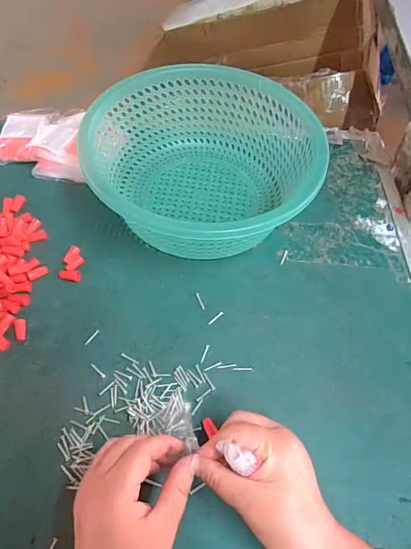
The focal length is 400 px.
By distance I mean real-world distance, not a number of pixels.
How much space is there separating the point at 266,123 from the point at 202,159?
0.10 meters

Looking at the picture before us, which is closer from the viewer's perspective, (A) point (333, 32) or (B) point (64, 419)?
(B) point (64, 419)

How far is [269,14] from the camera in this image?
120.9 centimetres

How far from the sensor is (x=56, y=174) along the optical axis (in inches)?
21.34

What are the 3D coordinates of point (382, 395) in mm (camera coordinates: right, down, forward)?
(182, 124, 409)

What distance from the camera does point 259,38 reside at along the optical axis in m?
1.27

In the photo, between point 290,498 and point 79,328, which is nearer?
point 290,498

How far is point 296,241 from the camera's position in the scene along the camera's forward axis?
0.51m

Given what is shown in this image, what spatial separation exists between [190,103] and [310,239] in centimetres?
24.8

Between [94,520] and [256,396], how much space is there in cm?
18.9

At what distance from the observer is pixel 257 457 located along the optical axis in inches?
11.42

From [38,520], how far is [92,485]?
10.5cm

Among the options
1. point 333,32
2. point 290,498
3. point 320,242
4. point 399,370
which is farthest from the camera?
point 333,32

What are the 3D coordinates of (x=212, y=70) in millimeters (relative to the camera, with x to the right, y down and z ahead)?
(9, -266, 521)

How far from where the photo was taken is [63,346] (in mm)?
419

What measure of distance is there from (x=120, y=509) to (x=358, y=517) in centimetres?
22.0

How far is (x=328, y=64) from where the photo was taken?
130.0 cm

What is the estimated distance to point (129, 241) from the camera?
493mm

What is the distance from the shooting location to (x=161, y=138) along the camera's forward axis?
56.4 centimetres

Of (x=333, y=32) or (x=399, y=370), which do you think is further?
(x=333, y=32)

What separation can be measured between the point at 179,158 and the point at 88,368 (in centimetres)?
31.7

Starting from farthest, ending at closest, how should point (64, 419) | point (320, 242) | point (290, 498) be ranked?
1. point (320, 242)
2. point (64, 419)
3. point (290, 498)

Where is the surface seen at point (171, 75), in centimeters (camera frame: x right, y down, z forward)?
(-4.4, -25.8, 52.0)
